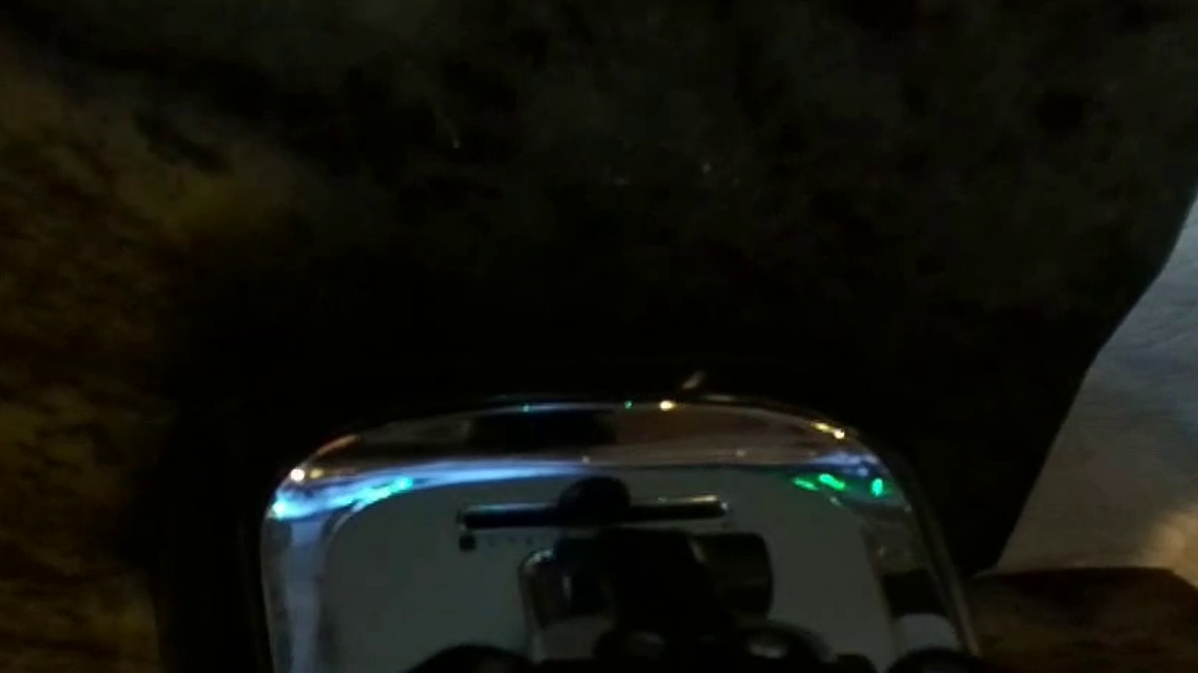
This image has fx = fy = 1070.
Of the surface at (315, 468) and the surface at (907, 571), the surface at (907, 571) is higher.
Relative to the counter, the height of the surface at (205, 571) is 0.060 m.
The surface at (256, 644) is 0.077 m above the counter.
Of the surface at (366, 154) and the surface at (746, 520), the surface at (746, 520) is higher.
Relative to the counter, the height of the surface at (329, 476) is 0.048 m.
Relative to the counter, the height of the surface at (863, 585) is 0.075 m.
